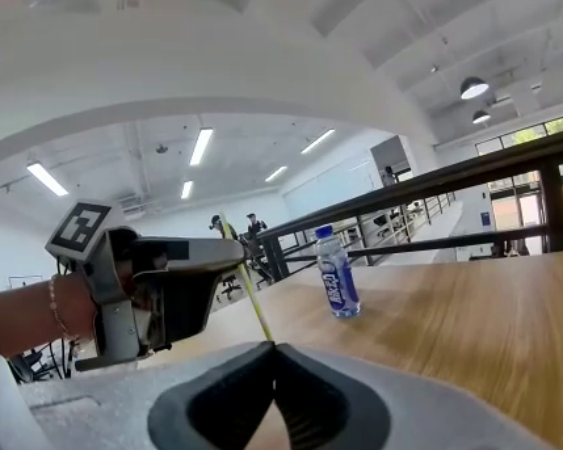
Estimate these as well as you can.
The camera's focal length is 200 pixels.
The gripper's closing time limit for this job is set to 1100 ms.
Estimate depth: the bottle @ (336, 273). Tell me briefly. Measured from the camera, the bottle @ (336, 273) is 16 inches away.
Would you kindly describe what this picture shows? A gripper's dark fingers are in the foreground by a wooden table in a bright indoor space, with a hand-worn device at the left, a thin yellow strip between the two, and a drink on the table.
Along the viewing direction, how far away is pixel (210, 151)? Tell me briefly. The scene depth at pixel (210, 151) is 163 inches.
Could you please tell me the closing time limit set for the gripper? The gripper's closing time limit is 1100 ms.
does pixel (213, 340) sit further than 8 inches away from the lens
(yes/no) Yes
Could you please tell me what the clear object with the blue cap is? It is a plastic bottle with a blue and white label.
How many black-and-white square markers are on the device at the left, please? One marker.
